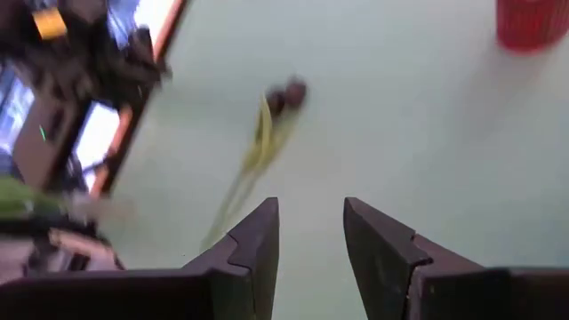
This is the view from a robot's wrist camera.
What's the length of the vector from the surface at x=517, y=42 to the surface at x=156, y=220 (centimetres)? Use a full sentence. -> The distance of the surface at x=517, y=42 from the surface at x=156, y=220 is about 66.7 cm.
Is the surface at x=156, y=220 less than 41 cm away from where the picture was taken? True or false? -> False.
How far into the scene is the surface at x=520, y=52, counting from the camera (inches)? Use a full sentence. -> Relative to the camera, the surface at x=520, y=52 sits at a depth of 12.0 in.
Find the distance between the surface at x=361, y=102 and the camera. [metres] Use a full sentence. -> The distance from the camera to the surface at x=361, y=102 is 0.401 m.
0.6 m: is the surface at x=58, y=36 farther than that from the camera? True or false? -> False.
